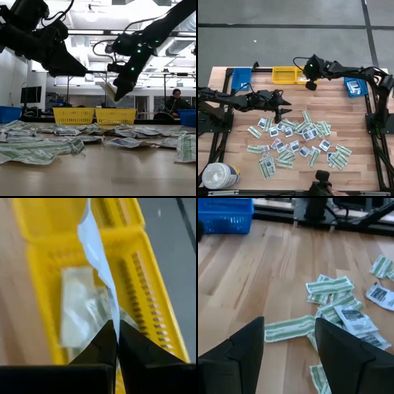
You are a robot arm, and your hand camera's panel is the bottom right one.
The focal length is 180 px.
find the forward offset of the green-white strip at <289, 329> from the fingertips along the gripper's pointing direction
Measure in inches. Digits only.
5
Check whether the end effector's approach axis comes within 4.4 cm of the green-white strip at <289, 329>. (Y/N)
N
